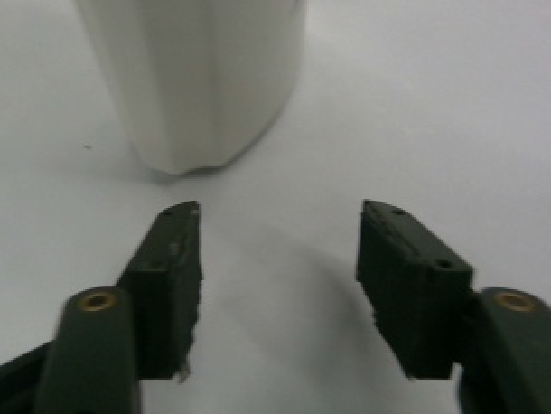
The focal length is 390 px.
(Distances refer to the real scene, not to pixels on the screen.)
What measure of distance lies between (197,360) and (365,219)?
0.060m

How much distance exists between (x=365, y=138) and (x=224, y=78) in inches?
2.46

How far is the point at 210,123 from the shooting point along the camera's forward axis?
0.118 meters

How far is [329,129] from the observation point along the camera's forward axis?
15.0cm

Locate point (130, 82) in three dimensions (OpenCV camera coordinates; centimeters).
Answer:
(-3.9, -3.3, 10.2)

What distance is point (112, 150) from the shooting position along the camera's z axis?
0.142 metres

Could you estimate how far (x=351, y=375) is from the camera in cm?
10.7

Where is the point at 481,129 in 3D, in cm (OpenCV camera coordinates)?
(7.7, -2.9, 15.2)

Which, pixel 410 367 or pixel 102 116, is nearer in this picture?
pixel 410 367

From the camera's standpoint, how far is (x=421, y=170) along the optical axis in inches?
5.57

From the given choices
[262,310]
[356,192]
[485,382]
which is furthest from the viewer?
[356,192]

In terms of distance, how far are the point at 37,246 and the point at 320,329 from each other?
93 millimetres

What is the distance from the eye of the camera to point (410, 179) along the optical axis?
140 mm

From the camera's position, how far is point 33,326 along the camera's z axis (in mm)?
109

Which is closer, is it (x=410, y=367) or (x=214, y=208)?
(x=410, y=367)

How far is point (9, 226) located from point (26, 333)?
0.039 metres

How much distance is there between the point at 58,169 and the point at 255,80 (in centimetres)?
7.9

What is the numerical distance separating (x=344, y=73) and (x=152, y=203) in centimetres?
9.5

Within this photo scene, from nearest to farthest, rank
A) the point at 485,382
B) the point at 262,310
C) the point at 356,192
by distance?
the point at 485,382 → the point at 262,310 → the point at 356,192

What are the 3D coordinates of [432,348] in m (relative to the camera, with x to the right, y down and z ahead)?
(0.028, 0.025, 0.073)

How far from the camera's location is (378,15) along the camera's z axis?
0.185 meters

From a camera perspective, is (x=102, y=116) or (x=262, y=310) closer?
(x=262, y=310)

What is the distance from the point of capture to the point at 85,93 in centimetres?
15.7
